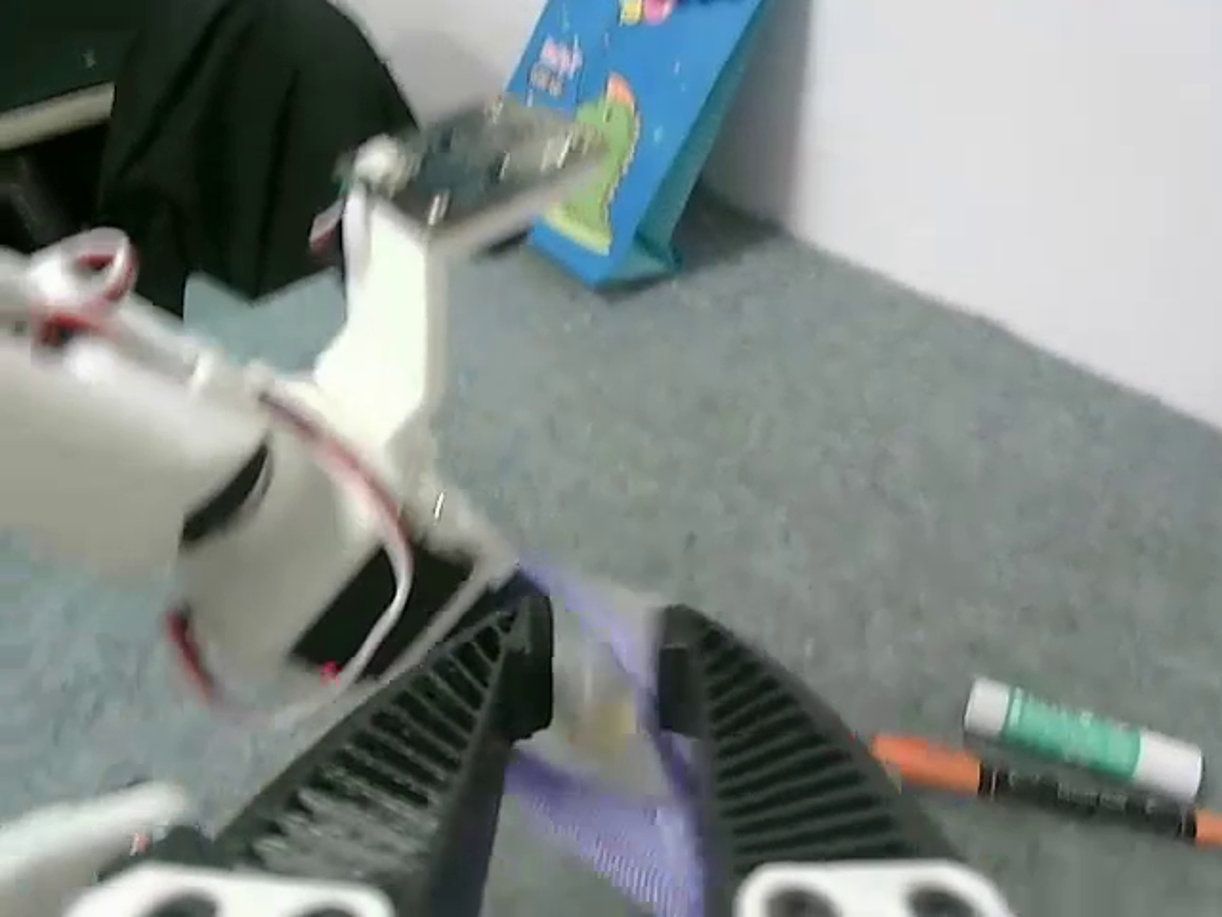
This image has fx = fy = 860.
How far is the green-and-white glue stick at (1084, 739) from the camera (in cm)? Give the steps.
Real size ~ 2.1 cm
Edge pixels: (1077, 765), (1093, 714)
Size in the image = sqrt((1093 - 1077)**2 + (765 - 714)**2) = 53 px
Depth = focal length * real size / size in the image = 860 * 2.1 / 53 = 34.1 cm
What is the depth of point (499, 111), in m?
0.166
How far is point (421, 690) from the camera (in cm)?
10.3
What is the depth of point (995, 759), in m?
0.346
